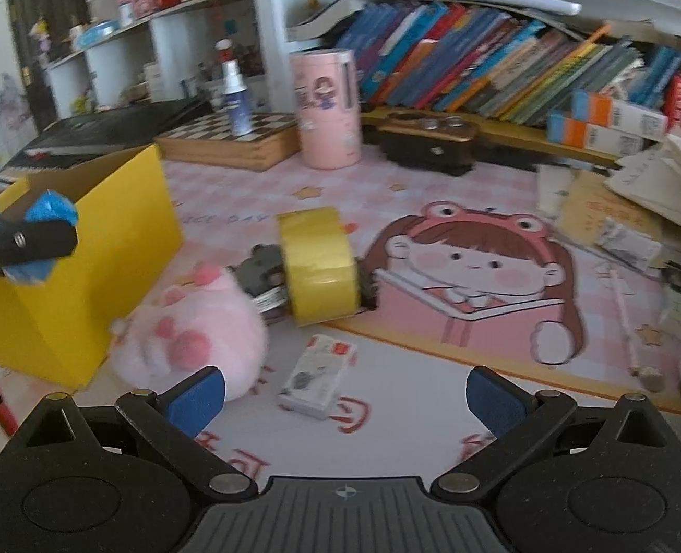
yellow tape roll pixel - [319, 265]
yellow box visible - yep
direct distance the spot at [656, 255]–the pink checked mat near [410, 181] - 31.5 cm
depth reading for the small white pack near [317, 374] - 24.3 cm
